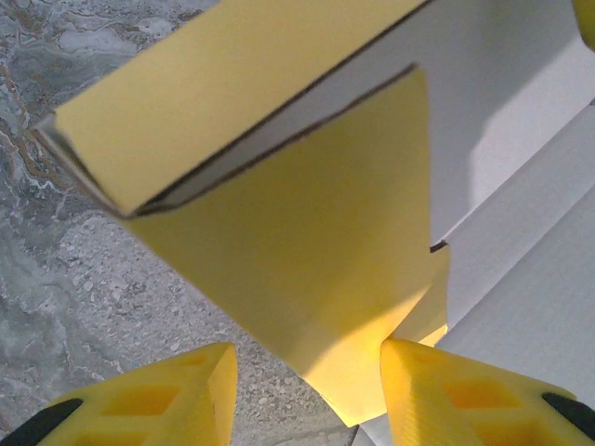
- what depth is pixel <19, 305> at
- Roughly 15.2 cm.
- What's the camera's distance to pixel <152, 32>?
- Roughly 18.7 cm.
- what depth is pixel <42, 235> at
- Roughly 15.9 cm.
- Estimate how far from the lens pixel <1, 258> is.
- Roughly 15.6 cm.
